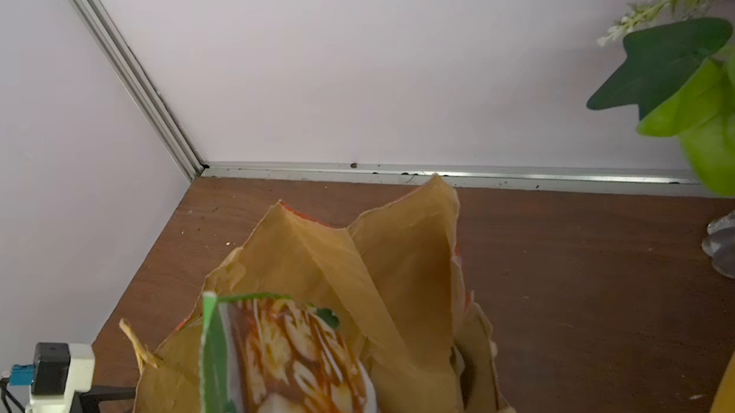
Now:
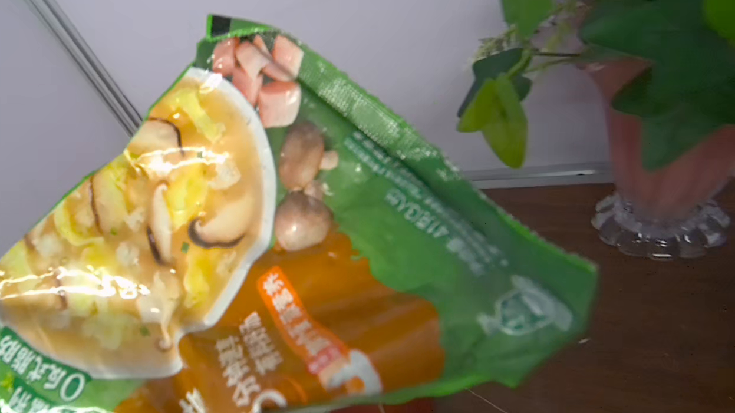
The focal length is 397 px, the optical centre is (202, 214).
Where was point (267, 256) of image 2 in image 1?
moved
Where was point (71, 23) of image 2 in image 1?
out of view
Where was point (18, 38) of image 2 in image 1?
out of view
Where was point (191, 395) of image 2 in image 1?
moved
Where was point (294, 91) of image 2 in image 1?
moved
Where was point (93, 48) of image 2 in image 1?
out of view
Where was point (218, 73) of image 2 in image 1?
moved
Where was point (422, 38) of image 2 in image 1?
out of view
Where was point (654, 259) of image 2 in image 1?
out of view
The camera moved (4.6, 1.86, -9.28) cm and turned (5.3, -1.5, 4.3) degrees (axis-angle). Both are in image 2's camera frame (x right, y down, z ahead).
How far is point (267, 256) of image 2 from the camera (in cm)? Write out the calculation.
In image 1: it moved, so can't triangulate
Estimated depth ≈ 11.4 cm
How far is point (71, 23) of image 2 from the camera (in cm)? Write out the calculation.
In image 1: out of view, so can't triangulate
Estimated depth ≈ 71.3 cm
